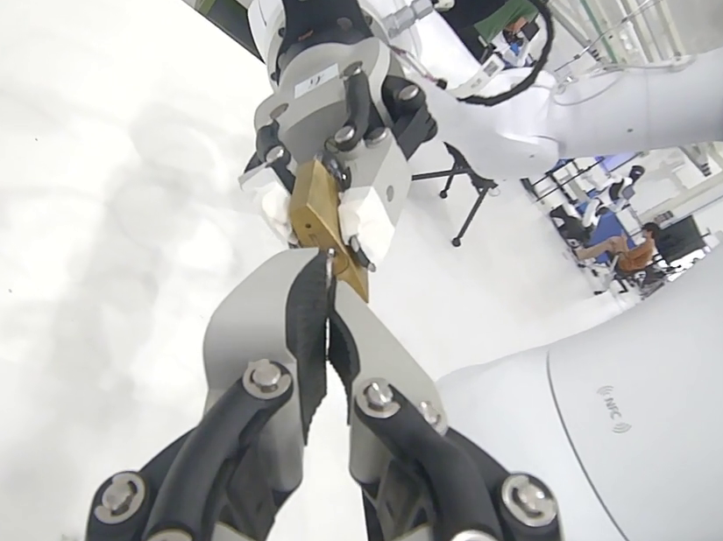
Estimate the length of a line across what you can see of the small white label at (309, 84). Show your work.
Real size ≈ 2.3 cm
Endpoints: (294, 93), (337, 69)
Size in pixels = √((337 − 294)² + (93 − 69)²) = 49 px
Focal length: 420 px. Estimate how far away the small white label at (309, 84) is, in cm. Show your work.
Depth = focal length × real size ÷ size in pixels = 420 × 2.3 ÷ 49 = 19.7 cm
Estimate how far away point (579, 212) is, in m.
5.233
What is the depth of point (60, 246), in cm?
26.3
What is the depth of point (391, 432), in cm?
8.0
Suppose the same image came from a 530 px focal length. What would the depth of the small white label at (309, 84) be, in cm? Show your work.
Depth = focal length × real size ÷ size in pixels = 530 × 2.3 ÷ 49 = 24.9 cm
